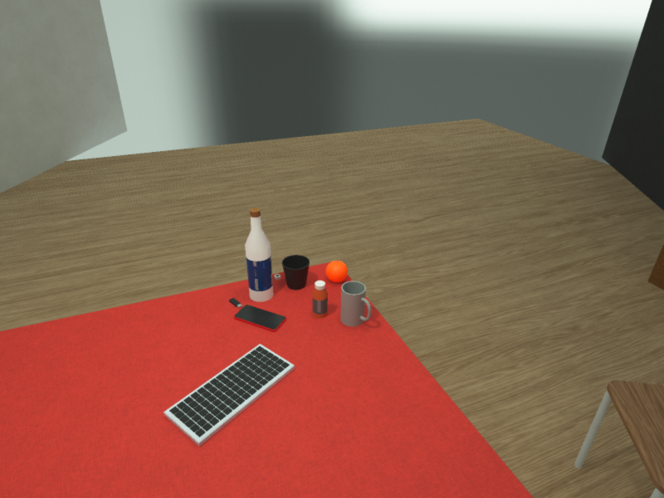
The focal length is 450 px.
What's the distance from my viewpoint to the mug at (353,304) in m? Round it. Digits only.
1.3
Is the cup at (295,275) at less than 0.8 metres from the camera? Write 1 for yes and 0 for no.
0
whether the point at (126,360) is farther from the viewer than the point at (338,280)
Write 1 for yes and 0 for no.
0
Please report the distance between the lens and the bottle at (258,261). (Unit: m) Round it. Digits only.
1.4
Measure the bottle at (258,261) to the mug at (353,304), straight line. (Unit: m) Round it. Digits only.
0.3
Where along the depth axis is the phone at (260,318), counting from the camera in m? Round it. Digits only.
1.3
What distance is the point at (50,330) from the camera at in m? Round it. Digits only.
1.3
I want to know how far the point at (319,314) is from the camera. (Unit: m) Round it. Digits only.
1.4
